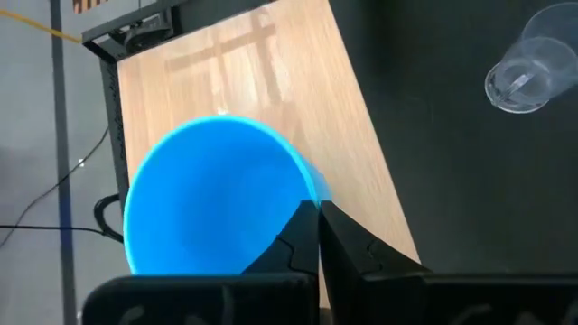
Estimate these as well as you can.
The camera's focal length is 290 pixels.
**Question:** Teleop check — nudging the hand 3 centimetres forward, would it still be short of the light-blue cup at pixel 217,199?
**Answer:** Yep.

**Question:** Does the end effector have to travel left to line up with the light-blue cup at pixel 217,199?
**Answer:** Yep.

